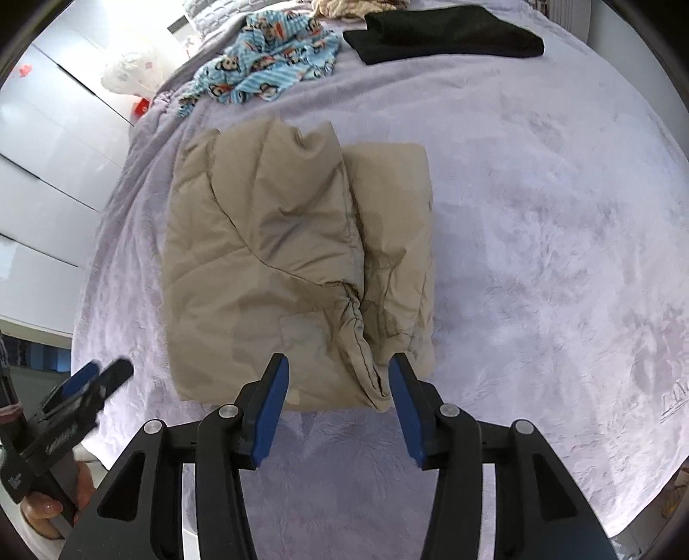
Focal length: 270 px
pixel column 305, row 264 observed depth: 0.20 m.
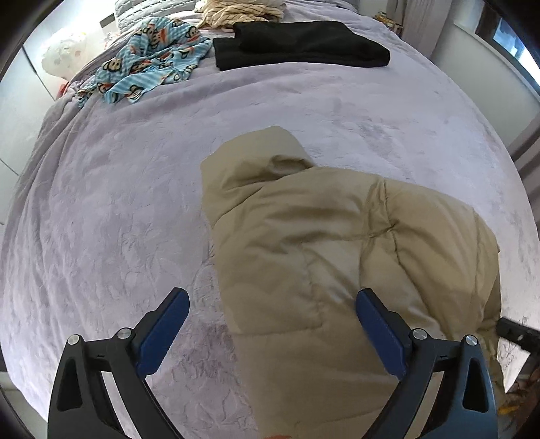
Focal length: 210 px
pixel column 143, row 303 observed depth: 0.21 m.
